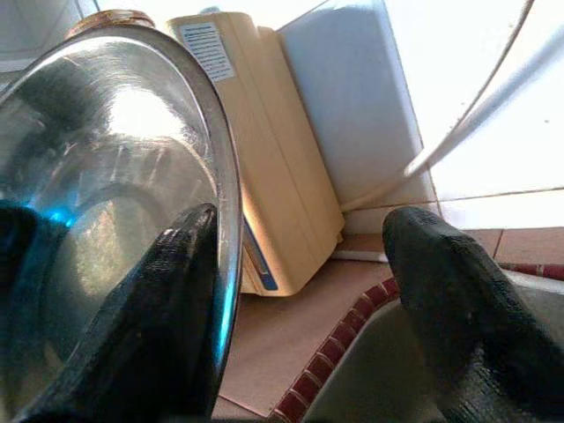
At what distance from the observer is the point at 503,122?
0.318 m

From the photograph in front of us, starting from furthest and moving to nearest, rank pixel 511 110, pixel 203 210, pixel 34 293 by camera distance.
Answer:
pixel 511 110
pixel 34 293
pixel 203 210

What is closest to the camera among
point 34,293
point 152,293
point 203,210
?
point 152,293

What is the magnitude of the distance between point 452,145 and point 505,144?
0.046 metres

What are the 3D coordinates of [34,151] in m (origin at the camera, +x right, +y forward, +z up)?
(-0.112, 0.160, 0.025)

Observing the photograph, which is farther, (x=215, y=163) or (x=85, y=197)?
(x=85, y=197)

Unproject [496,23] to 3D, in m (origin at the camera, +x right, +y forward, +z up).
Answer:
(0.180, 0.289, 0.152)

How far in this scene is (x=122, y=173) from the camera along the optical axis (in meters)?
0.152

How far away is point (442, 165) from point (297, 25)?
0.225m

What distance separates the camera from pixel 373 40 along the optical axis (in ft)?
1.178

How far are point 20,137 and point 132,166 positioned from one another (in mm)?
55

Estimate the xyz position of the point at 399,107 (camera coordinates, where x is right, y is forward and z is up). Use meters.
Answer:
(0.126, 0.370, 0.104)

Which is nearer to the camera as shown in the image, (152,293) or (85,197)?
(152,293)

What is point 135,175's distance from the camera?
148mm

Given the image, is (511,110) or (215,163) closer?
(215,163)

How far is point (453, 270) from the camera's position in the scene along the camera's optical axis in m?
0.068

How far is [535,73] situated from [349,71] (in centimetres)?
17.2

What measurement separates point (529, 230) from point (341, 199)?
205mm

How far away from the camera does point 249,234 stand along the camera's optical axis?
1.101 feet

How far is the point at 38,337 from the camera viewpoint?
0.149 m

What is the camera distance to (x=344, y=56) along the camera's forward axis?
0.384m

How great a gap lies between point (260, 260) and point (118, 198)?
0.206m

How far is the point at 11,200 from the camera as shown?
16.1 cm
